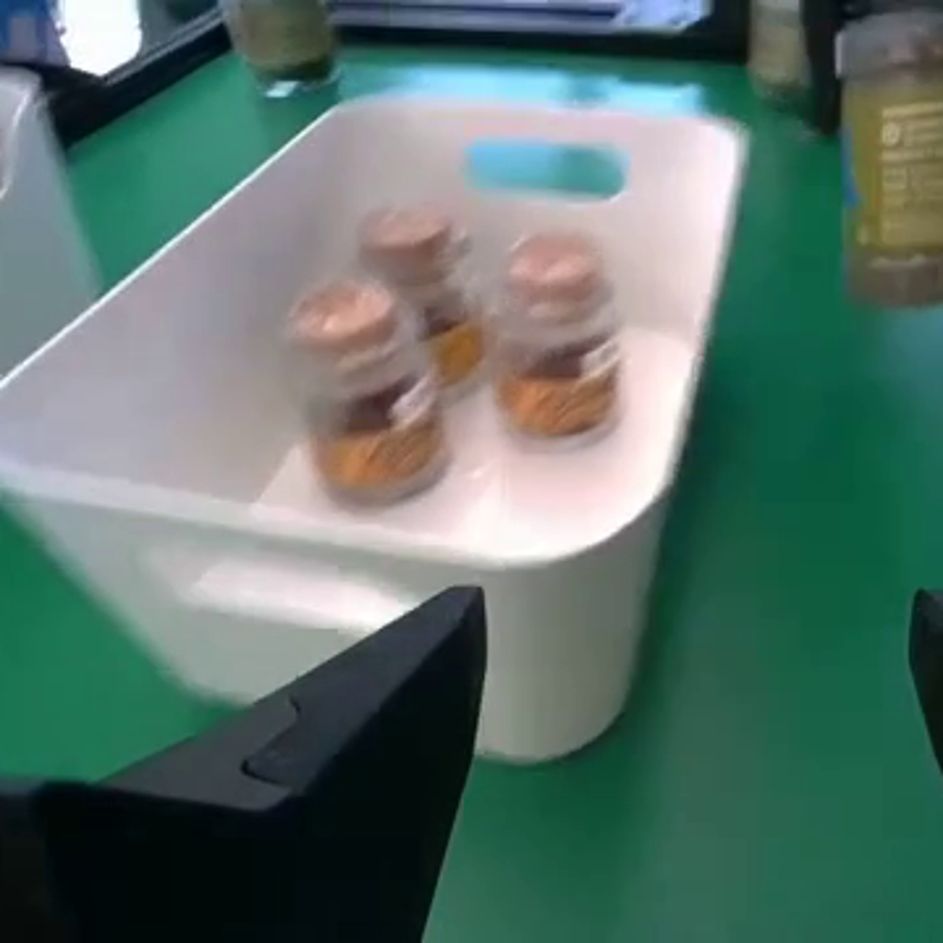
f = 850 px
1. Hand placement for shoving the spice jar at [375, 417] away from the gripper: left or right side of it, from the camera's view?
Right
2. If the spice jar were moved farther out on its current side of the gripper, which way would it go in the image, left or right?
Left
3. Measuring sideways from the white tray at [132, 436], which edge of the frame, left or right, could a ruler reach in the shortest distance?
Left
